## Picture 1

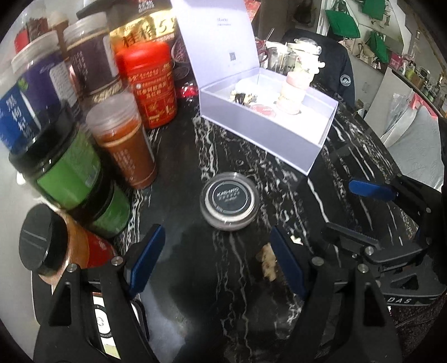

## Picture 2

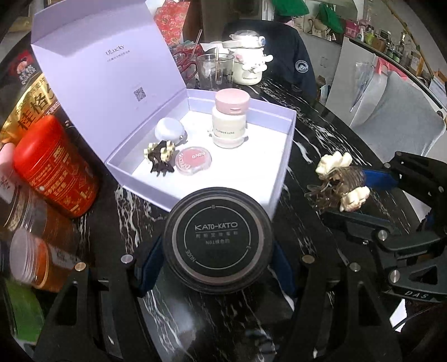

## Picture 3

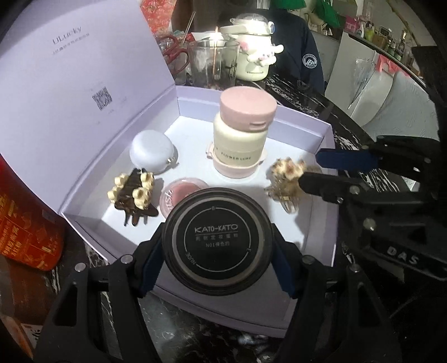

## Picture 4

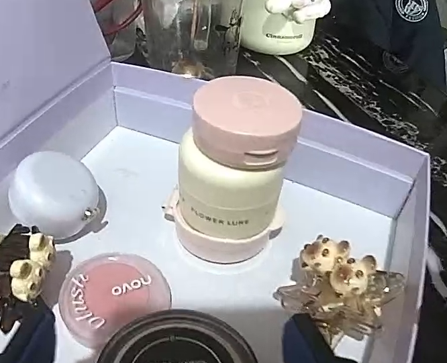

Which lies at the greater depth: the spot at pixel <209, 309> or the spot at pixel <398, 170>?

the spot at pixel <398, 170>

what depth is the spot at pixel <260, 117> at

approx. 17.7 cm

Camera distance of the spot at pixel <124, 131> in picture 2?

approx. 22.0 cm

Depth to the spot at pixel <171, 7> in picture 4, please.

approx. 28.6 cm

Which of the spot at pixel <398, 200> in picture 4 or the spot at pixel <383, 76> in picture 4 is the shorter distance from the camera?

the spot at pixel <398, 200> in picture 4

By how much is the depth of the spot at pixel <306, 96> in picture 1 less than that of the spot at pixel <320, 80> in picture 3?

9.6 cm

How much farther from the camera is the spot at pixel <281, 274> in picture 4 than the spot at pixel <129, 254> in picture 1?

14.8 cm

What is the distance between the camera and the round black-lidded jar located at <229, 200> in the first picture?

approx. 18.4 cm

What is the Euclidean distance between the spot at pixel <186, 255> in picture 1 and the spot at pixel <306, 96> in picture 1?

approx. 41.9 cm

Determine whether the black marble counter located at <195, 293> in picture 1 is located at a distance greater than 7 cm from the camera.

yes

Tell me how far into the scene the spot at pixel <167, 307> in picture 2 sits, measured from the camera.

approx. 14.9 cm

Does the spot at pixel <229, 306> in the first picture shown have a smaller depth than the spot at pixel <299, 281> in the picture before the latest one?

no

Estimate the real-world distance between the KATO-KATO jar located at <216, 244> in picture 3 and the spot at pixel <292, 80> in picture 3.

approx. 46.2 cm

